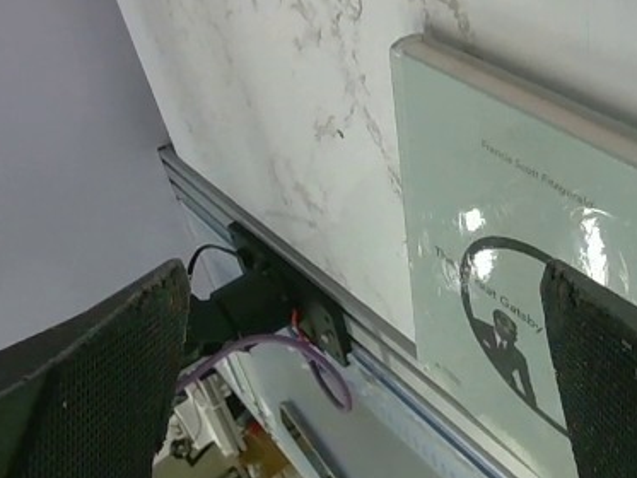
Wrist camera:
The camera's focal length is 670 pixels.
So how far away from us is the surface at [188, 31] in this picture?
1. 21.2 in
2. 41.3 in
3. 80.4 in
1. 21.2 in
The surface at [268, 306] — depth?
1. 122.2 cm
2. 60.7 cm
2. 60.7 cm
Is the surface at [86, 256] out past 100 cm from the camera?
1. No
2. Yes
1. No
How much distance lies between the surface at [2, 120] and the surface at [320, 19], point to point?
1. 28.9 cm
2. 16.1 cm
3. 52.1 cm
3. 52.1 cm
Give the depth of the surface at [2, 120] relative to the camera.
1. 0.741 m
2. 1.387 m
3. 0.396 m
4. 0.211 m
1. 0.741 m
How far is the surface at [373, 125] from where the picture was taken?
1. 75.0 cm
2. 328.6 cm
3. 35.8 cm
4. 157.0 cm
3. 35.8 cm
